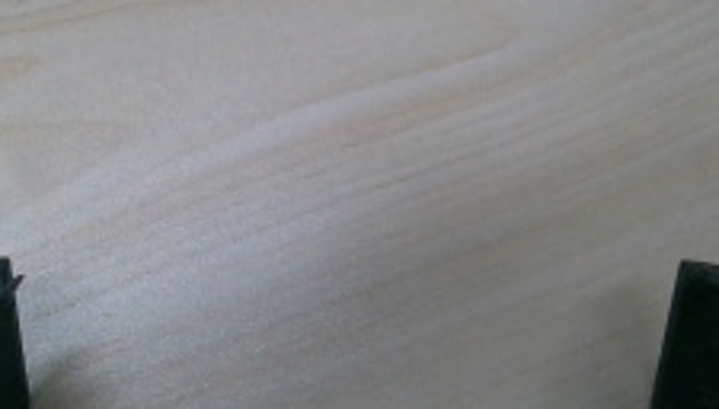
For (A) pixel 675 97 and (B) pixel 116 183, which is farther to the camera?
(A) pixel 675 97

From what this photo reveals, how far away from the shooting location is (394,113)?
0.415 ft

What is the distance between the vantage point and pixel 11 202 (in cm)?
10.9

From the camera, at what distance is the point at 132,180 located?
0.374 feet

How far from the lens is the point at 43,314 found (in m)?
0.10

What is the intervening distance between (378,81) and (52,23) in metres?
0.06

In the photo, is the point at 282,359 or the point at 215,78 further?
the point at 215,78

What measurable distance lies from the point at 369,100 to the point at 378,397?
0.05 metres

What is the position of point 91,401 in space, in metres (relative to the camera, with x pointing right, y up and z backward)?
(-0.039, -0.028, -0.095)

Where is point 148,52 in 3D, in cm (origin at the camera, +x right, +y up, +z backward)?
(-4.0, 2.8, -12.8)

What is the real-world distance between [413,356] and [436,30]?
0.07m

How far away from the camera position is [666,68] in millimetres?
138

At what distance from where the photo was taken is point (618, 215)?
0.394 ft

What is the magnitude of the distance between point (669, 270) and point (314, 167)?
5.9 cm

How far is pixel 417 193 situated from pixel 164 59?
2.09 inches

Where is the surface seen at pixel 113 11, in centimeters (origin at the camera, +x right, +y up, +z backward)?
(-4.8, 3.8, -13.3)

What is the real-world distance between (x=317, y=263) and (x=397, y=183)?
0.067 feet

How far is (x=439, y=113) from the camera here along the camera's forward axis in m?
0.13

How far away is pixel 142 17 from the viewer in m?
0.13

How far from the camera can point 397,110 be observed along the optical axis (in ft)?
0.42
